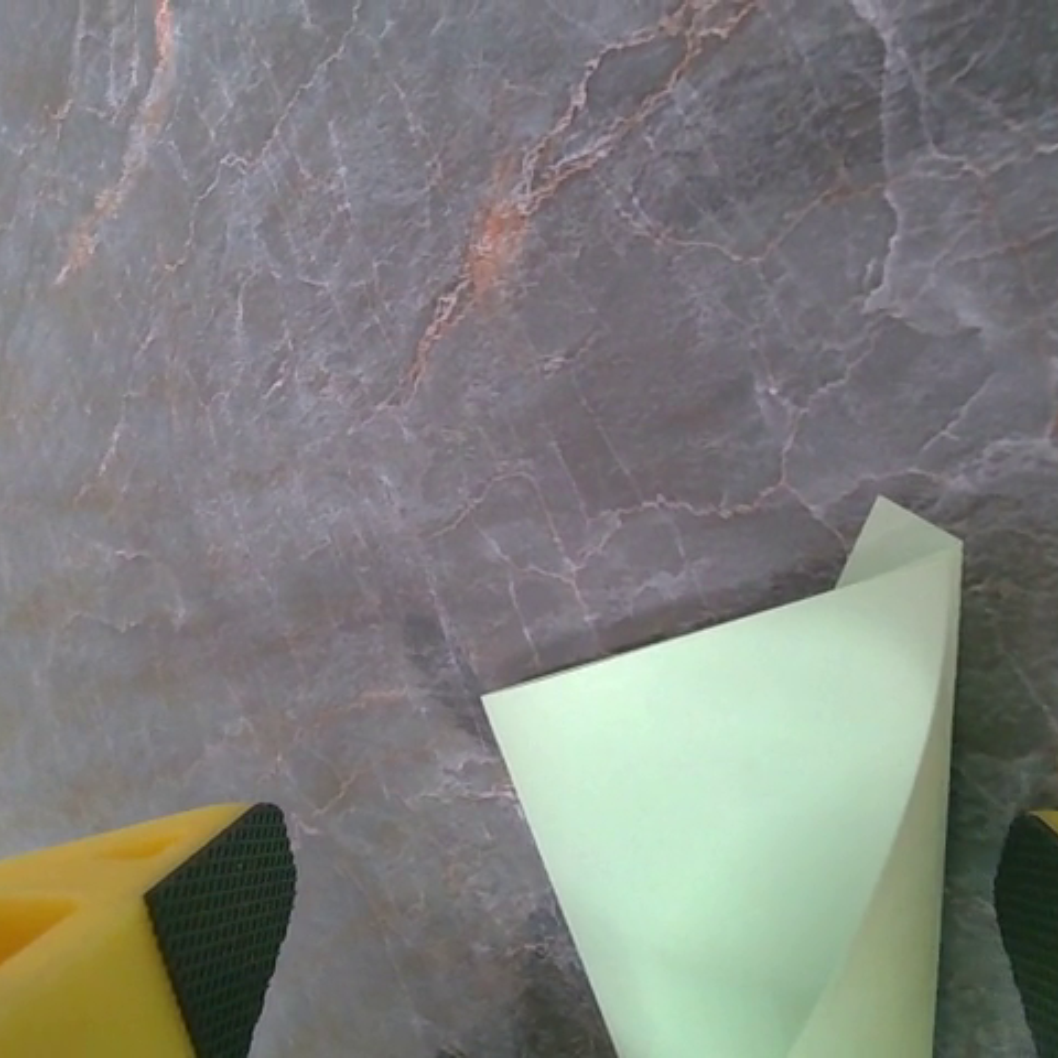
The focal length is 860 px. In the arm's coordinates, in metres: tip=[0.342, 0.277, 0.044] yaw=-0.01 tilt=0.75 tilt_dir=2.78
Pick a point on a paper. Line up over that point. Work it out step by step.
Paper: pixel (732, 783)
Spot straight below the gripper: (774, 758)
Error right in the picture ≈ -0.007 m
Error up in the picture ≈ -0.006 m
Picture right, in the arm's axes = (cos(yaw), sin(yaw)) = (cos(-0.01), sin(-0.01)) = (1.000, -0.010)
Picture up, in the arm's axes = (-sin(yaw), cos(yaw)) = (0.010, 1.000)
Move = error right × picture right + error up × picture up = -0.007 × (1.000, -0.010) + (-0.006) × (0.010, 1.000) = (-0.007, -0.006) m
Target = tip + move = (0.342, 0.277) + (-0.007, -0.006) = (0.335, 0.271) m
Distance to move = √((-0.007)² + (-0.006)²) = 0.009 m
Already lined up (within 0.02 m)? 0.009 < 0.02, so yes
